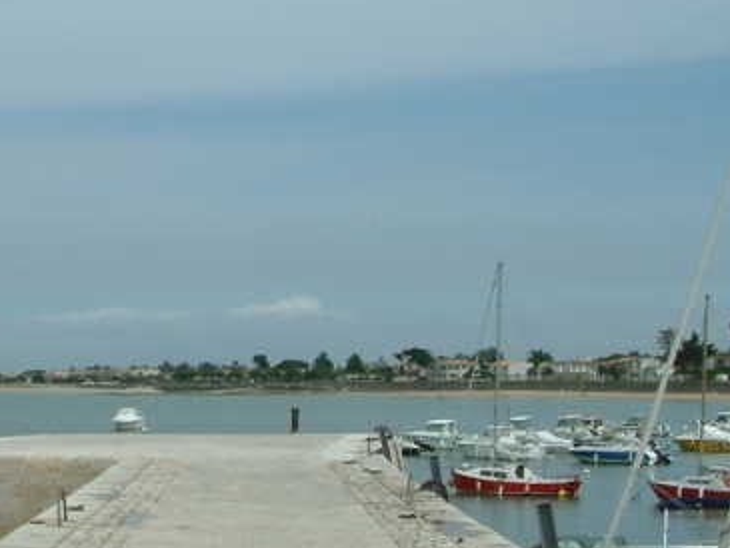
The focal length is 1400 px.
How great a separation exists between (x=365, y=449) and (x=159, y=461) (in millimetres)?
6511

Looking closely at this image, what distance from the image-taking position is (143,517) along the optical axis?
654 inches

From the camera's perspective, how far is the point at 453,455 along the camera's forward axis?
230ft

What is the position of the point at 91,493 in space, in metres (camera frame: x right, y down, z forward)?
(-3.79, 3.04, 19.03)

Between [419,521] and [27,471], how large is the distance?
8.63 metres

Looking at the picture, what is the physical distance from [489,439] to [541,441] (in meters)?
4.24

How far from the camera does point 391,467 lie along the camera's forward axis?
25.2m

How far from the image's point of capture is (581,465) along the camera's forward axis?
2873 inches

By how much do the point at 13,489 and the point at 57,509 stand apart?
6255 mm

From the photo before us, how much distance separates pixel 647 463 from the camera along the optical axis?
68.8 meters

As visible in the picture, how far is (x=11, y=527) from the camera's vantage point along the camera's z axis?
73.6 feet

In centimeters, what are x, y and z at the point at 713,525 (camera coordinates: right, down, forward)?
(1153, 838, 4724)

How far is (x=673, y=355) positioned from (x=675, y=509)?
89.7 ft

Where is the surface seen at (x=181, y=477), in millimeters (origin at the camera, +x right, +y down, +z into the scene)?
(-2960, 3275, 22258)

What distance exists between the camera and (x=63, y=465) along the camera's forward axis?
23.2 metres

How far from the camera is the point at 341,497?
19830 mm

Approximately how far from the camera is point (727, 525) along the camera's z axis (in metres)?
16.5
